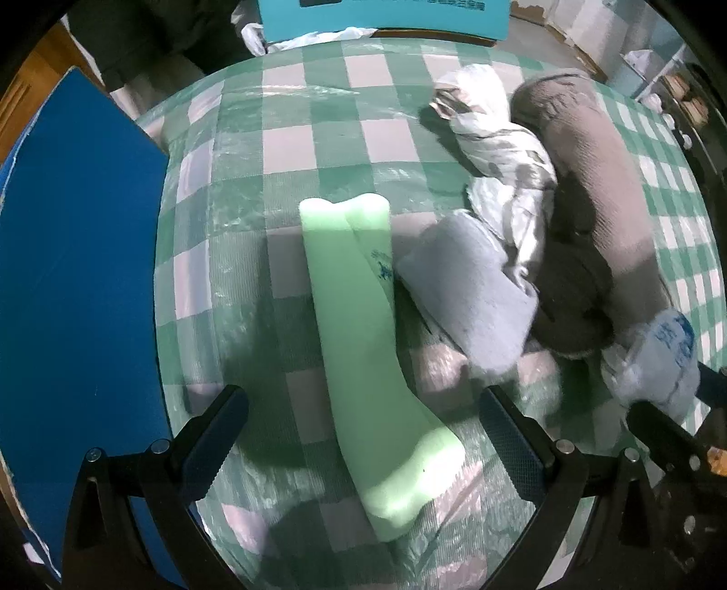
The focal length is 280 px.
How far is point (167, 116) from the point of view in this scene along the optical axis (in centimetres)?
14.4

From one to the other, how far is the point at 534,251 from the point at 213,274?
0.543 ft

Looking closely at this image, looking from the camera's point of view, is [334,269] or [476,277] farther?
[334,269]

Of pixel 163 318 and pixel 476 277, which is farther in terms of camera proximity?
pixel 163 318

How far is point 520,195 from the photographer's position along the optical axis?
121mm

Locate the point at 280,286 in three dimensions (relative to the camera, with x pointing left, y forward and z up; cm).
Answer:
(3.9, 13.0, 1.0)

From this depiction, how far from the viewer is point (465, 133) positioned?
12.2cm

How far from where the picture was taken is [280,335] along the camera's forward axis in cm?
12.7

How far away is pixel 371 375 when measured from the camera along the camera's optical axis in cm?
12.1

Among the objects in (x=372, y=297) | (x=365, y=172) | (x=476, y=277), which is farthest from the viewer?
(x=365, y=172)

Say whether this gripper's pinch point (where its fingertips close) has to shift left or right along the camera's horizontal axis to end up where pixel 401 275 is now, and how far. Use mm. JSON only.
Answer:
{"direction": "right", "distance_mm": 18}

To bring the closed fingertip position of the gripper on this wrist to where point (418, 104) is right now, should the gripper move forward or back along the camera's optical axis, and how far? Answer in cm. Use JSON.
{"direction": "forward", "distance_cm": 2.0}

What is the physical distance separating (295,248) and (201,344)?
6.9 cm

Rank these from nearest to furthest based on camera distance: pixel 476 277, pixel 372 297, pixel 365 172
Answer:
pixel 476 277
pixel 372 297
pixel 365 172

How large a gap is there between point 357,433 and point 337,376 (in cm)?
2.8

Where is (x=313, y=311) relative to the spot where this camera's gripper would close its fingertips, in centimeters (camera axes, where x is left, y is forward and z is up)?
(2.3, 0.0, 3.2)

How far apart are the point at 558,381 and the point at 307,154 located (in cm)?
20.1

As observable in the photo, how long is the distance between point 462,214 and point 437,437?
10.7 cm

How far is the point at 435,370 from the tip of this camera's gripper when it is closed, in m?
0.04

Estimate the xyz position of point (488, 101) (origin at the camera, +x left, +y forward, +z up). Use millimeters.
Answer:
(-68, 108, 109)

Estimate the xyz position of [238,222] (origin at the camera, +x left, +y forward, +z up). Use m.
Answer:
(0.064, 0.130, 0.043)

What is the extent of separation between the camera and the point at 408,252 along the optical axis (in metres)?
0.14

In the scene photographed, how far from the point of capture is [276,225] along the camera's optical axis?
133 mm

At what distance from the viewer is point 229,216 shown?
13.0cm

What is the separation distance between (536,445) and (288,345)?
110 mm

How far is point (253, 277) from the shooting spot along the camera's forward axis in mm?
128
